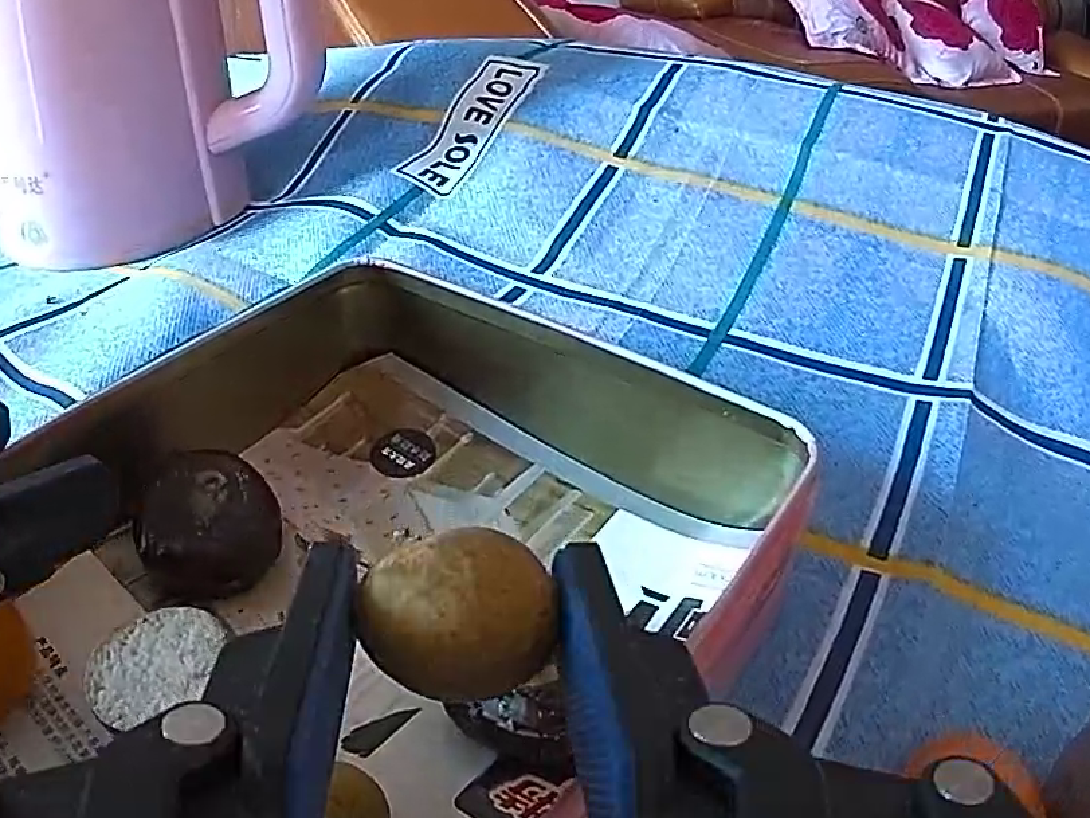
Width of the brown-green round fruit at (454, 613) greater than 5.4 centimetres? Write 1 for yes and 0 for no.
0
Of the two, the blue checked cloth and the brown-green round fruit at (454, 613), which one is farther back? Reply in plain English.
The blue checked cloth is farther.
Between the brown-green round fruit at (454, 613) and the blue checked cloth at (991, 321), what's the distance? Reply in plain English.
Just about 25.3 centimetres.
